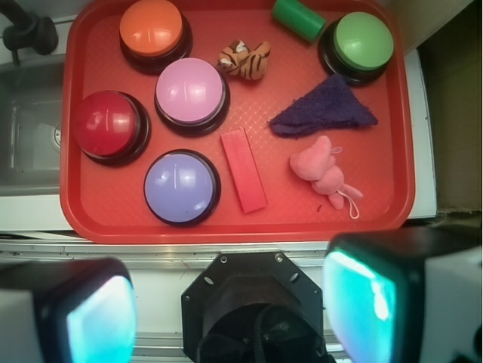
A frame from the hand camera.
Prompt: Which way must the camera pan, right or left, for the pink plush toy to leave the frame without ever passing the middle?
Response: Left.

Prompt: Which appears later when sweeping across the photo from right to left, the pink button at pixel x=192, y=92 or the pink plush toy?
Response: The pink button.

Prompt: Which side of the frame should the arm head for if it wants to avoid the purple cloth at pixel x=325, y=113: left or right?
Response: Left.

